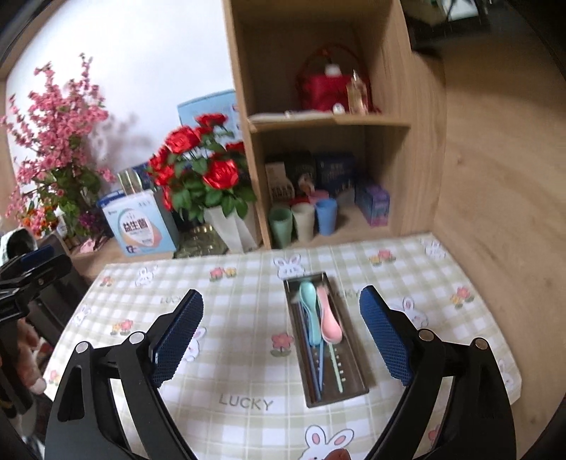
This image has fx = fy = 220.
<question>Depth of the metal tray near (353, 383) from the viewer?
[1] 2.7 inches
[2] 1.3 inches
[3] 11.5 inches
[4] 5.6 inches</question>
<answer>[3]</answer>
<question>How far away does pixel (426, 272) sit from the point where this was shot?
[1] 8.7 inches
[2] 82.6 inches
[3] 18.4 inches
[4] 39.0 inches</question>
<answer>[3]</answer>
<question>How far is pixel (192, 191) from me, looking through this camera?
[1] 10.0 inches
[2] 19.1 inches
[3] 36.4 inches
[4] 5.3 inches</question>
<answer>[2]</answer>
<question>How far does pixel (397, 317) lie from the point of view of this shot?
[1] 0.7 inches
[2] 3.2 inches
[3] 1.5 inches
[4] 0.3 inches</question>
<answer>[2]</answer>
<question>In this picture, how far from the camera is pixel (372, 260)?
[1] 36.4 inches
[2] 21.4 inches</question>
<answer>[2]</answer>
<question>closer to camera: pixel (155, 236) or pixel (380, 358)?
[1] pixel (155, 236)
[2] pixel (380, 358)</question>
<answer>[2]</answer>
